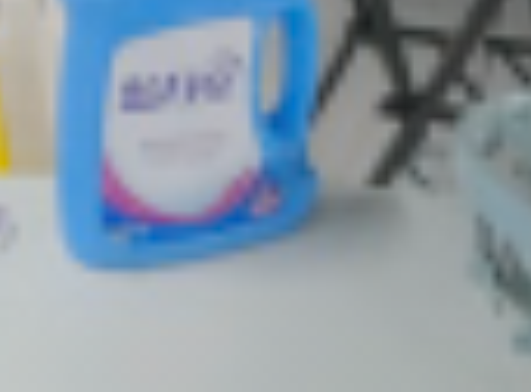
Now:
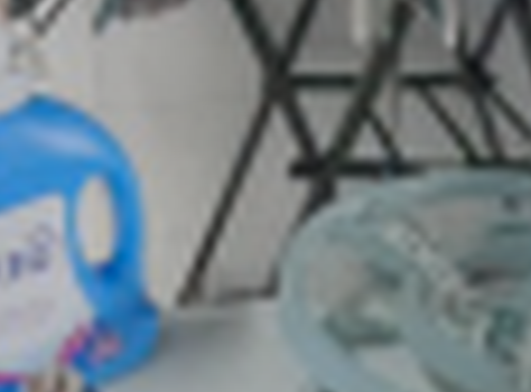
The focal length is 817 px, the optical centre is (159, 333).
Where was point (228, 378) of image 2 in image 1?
[388, 252]
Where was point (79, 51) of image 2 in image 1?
out of view
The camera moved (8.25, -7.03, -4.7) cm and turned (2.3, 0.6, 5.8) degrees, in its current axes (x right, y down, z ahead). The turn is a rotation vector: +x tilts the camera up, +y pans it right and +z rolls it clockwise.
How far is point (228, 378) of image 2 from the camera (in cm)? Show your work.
In image 1: (388, 252)
Lens distortion: too large to triangulate
Estimated depth ≈ 52.1 cm
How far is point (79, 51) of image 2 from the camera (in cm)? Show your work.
In image 1: out of view, so can't triangulate
Estimated depth ≈ 156.3 cm
